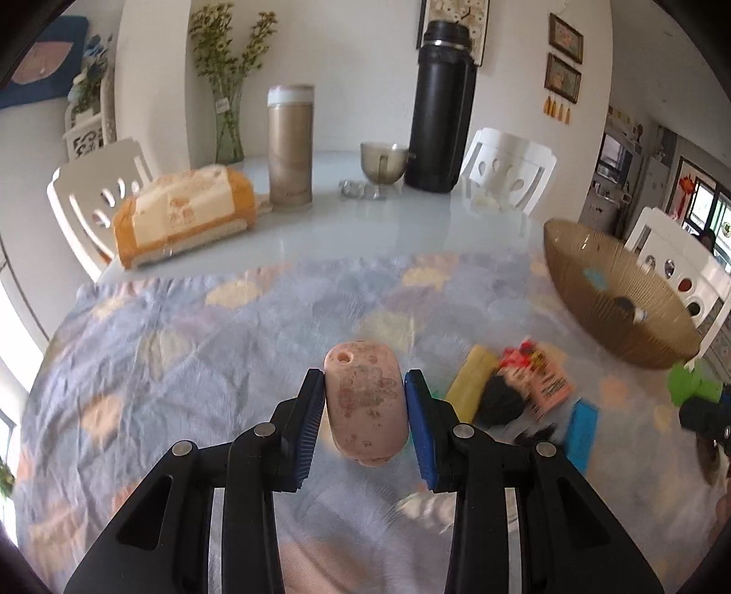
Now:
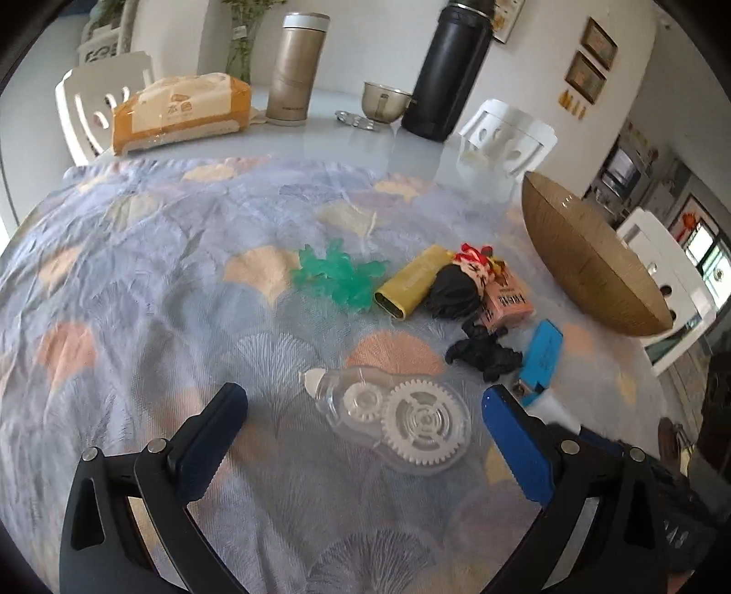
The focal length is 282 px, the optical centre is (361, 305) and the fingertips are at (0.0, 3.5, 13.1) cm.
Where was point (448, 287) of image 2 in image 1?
[499, 402]
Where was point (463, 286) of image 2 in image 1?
[512, 400]
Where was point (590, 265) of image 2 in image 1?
[620, 327]
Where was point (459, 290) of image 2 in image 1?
[510, 403]
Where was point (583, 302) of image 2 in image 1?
[616, 349]
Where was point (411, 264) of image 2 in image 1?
[459, 378]
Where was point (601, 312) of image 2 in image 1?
[635, 359]
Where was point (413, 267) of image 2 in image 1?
[461, 381]
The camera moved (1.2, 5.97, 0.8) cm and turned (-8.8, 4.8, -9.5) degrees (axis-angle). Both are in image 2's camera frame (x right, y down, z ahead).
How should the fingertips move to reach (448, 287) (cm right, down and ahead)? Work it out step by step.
Same point in image 1: (499, 402)
Lens distortion: too large to triangulate
Depth ≈ 16.4 cm
Right of the camera ≈ 5.2 cm
Down from the camera ≈ -1.1 cm
From the fingertips = (right, down, depth) − fingertips = (5.2, -1.1, 16.4) − (0.0, 3.5, 13.1) = (5.2, -4.6, 3.3) cm
Is that point where the fingertips would close? no
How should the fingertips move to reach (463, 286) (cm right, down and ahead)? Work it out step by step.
Same point in image 1: (512, 400)
Lens distortion: too large to triangulate
Depth ≈ 16.2 cm
Right of the camera ≈ 6.1 cm
Down from the camera ≈ -1.1 cm
From the fingertips = (right, down, depth) − fingertips = (6.1, -1.1, 16.2) − (0.0, 3.5, 13.1) = (6.1, -4.6, 3.1) cm
Is that point where the fingertips would close? no
